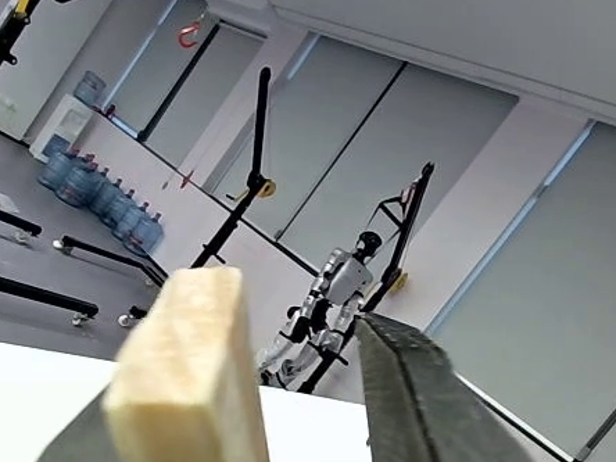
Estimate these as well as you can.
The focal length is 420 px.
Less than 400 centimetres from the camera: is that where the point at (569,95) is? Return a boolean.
True
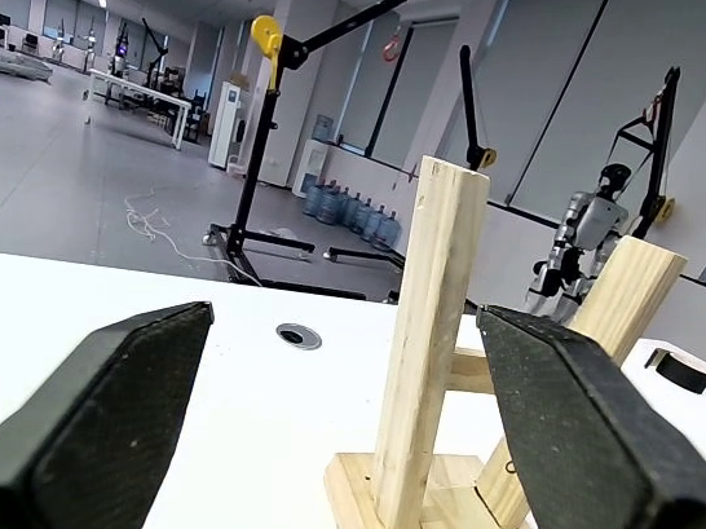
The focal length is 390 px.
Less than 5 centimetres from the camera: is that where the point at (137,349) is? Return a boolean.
False
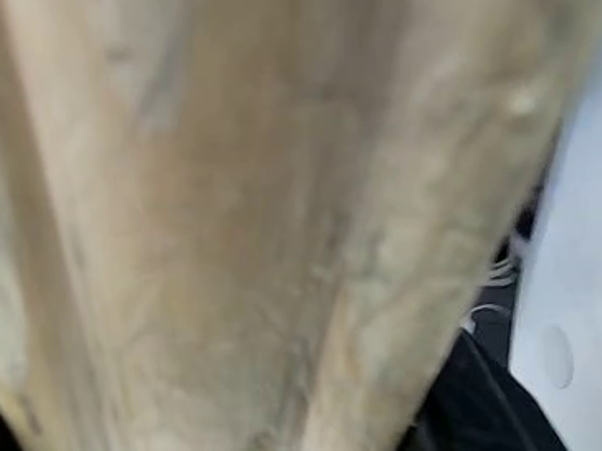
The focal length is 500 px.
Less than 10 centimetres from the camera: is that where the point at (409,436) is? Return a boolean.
True
